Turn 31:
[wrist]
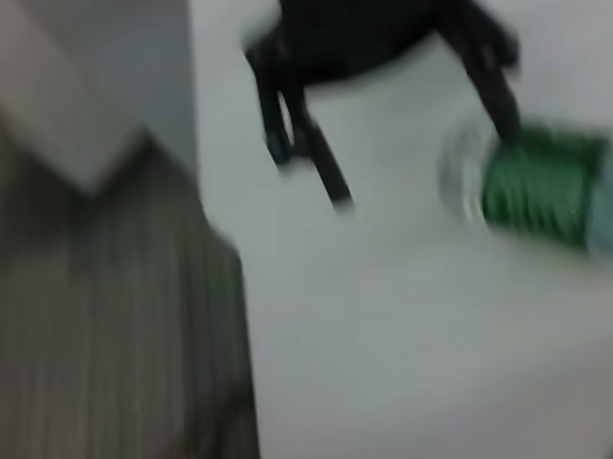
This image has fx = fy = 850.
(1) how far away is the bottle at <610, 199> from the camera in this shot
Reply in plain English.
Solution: Approximately 0.363m.
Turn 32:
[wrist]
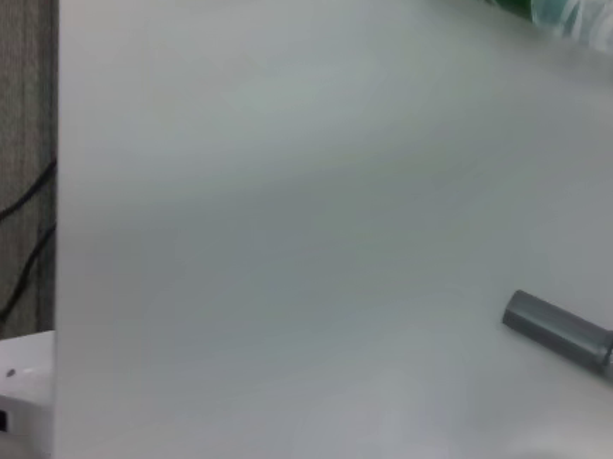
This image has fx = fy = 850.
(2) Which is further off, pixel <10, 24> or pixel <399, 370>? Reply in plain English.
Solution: The more distant is pixel <10, 24>.
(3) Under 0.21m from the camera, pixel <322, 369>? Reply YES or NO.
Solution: NO
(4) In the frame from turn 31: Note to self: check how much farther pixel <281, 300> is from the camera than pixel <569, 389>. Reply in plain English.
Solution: By about 0.106m.
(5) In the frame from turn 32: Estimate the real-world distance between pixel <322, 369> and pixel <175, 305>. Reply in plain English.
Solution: approx 0.059m
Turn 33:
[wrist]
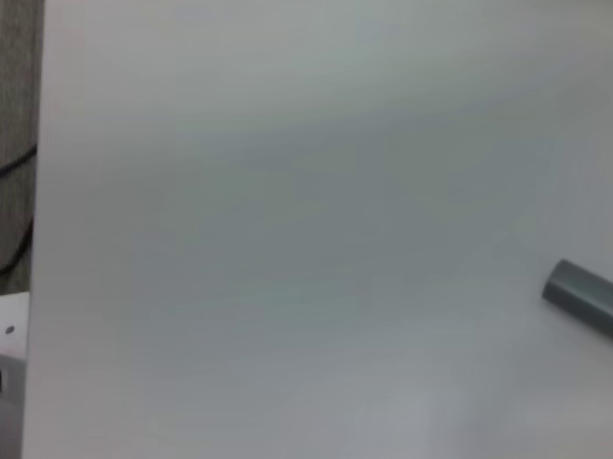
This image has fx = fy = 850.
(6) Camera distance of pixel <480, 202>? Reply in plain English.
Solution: Around 0.244m.
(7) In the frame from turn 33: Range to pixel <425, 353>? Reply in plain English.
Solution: Pixel <425, 353> sits about 0.235m away.
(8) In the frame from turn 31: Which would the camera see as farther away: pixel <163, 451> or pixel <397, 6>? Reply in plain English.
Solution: The more distant is pixel <163, 451>.
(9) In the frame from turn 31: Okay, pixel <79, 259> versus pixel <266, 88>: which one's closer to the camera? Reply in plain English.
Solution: Pixel <266, 88> is closest.
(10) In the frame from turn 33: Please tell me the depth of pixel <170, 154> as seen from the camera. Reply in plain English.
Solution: It's about 0.281m away.
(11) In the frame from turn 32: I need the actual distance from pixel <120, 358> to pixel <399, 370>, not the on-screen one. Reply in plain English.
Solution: 0.098m
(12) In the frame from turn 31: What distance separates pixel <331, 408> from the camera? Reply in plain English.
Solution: Close to 0.429m.
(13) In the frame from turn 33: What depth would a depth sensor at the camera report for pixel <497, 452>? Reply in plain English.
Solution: It's roughly 0.222m from the lens.
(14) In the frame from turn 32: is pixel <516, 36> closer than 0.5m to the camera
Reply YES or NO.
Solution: YES
